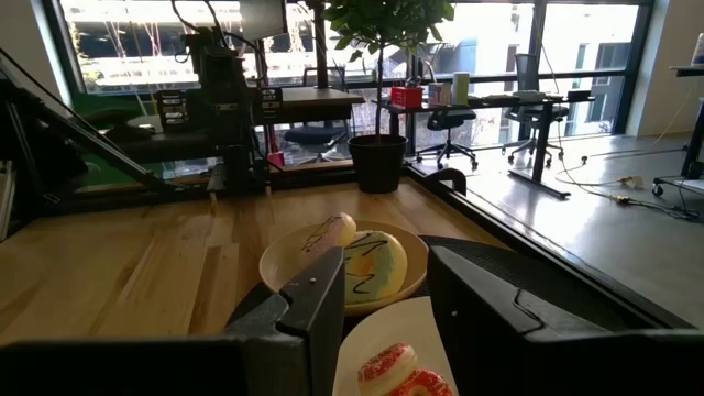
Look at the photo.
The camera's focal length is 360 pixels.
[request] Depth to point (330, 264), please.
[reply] ~0.09 m.
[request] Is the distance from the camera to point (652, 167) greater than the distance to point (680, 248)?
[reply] Yes.
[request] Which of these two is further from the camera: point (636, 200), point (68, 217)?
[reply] Point (636, 200).
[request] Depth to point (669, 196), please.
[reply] ~2.81 m.
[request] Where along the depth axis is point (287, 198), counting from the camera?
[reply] ~0.70 m.
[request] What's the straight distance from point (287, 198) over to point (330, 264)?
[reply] ~0.63 m.
